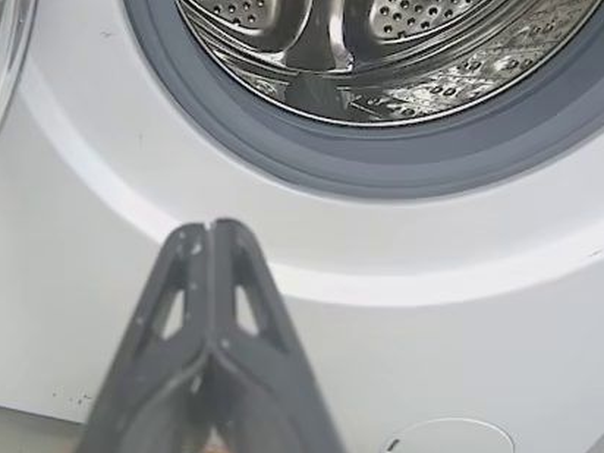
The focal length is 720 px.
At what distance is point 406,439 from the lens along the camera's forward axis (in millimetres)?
641

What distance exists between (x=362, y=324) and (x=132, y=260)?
17.9cm

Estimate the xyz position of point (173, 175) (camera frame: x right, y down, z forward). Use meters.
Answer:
(-0.090, -0.035, 0.489)

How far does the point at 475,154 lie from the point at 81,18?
0.881ft

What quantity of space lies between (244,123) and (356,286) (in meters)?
0.153

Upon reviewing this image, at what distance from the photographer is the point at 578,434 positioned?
25.29 inches

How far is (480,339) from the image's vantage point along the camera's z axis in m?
0.567

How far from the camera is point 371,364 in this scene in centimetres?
58.2

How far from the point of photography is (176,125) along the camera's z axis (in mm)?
467

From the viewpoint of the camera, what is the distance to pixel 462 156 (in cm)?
49.3

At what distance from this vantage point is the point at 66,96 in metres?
0.449

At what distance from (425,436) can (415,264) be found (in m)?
0.184

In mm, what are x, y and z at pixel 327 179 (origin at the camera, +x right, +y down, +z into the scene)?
(16, -32, 496)

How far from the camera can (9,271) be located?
0.513 meters

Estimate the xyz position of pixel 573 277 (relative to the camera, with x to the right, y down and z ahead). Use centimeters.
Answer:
(18.9, 3.6, 52.9)

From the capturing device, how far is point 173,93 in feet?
1.486

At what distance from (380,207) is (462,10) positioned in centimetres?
37.9

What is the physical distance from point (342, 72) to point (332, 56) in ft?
0.076
